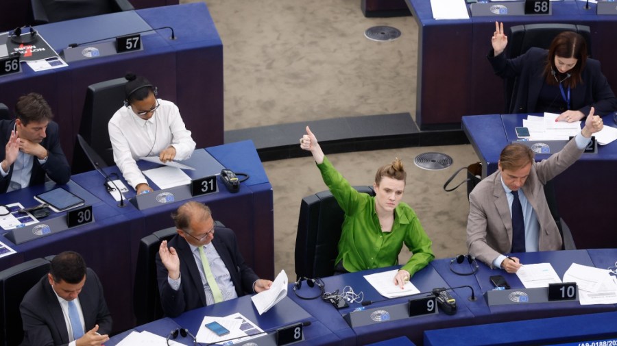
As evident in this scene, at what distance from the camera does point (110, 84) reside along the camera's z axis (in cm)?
1239

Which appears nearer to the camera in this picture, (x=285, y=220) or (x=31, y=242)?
(x=31, y=242)

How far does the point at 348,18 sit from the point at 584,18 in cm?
454

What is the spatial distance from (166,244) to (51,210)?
127 centimetres

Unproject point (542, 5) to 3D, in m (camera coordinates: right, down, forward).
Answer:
(1.57, -1.12, 14.73)

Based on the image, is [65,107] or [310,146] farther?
[65,107]

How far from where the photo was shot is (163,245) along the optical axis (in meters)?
9.91

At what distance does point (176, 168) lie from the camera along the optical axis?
11891 millimetres

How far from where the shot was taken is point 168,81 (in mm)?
13828

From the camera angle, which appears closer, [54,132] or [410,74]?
[54,132]

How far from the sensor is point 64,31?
13945 mm

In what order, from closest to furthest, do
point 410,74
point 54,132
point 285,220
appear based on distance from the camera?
point 54,132, point 285,220, point 410,74

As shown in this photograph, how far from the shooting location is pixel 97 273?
36.3 ft

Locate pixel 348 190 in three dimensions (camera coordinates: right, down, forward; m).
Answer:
(0.19, 0.08, 10.50)

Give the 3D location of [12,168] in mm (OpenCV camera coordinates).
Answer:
(-1531, -25, 11344)

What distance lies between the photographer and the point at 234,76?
17203 mm

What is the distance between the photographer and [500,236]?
36.2 ft

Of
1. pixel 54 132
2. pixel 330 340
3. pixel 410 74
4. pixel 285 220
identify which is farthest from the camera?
pixel 410 74

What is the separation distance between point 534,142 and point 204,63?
2.52m

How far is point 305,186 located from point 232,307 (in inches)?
191

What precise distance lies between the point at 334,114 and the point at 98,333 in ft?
22.2

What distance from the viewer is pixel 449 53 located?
1494 cm

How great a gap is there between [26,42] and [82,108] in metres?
0.57
